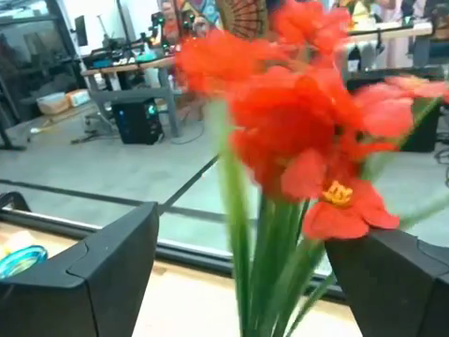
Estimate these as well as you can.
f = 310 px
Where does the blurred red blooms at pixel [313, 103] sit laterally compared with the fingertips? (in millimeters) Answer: 14 mm right
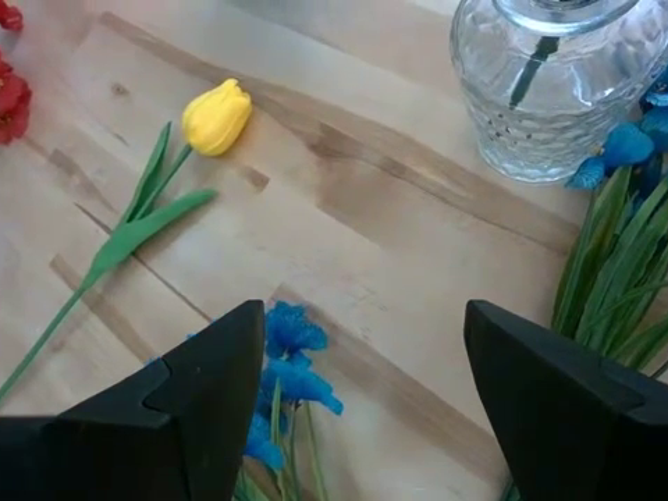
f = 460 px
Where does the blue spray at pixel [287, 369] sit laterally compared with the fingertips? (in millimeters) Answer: 31 mm left
